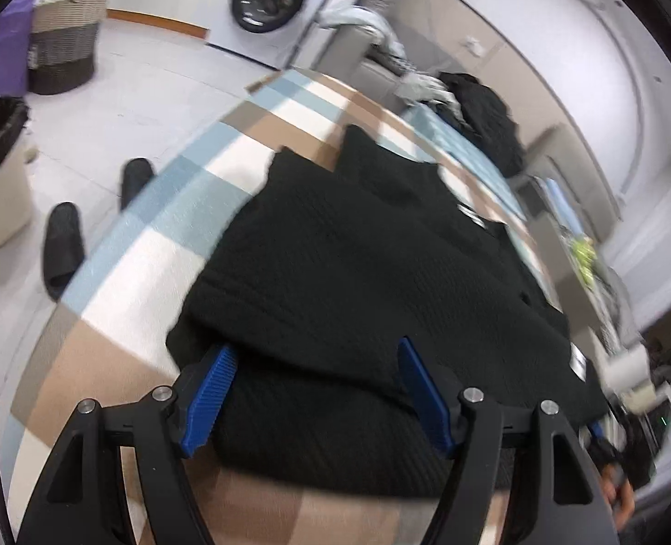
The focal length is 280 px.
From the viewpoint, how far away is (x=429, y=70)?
1.776 meters

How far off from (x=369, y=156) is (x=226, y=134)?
16.1cm

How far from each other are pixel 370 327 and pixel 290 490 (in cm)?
9.6

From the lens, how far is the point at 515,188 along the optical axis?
2.379 meters

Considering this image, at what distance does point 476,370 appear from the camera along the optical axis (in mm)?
178

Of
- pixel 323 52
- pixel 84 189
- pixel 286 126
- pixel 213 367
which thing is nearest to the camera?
pixel 213 367

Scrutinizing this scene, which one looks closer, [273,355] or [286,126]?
[273,355]

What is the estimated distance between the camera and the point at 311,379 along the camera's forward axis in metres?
0.127

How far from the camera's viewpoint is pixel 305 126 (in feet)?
0.930

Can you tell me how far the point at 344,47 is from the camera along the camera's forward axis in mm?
1310

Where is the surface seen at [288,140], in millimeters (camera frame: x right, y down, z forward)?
(-44, -126, 250)

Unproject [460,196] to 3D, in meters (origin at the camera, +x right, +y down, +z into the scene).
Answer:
(0.213, -0.127, 0.438)

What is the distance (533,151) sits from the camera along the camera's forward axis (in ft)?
6.793

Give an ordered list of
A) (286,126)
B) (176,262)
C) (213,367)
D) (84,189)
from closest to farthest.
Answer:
(213,367), (176,262), (286,126), (84,189)

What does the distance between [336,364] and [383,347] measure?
3.1 centimetres

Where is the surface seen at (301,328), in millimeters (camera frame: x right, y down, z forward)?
(-15, 26, 129)

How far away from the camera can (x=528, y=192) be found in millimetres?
2299

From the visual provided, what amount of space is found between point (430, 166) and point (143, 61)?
1794 mm

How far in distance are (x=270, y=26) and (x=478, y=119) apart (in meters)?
1.533

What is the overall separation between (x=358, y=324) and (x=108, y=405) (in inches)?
5.10

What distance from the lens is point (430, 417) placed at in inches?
3.08

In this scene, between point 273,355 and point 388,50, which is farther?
point 388,50

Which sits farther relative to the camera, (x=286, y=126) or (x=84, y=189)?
(x=84, y=189)
